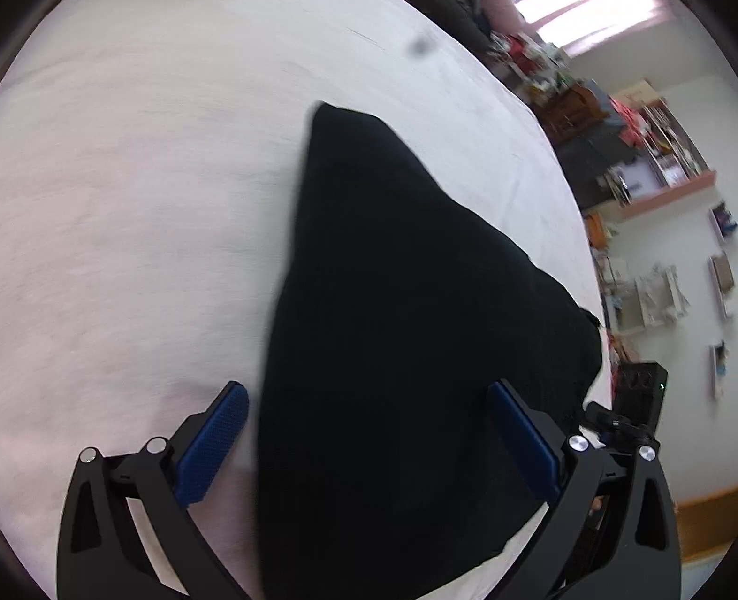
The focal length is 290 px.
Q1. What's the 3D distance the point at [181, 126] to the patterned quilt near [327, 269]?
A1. I can't tell, because I don't see any patterned quilt.

Q2. How far do you reckon the point at [205, 458] is from the point at [148, 422]?
A2. 36 mm

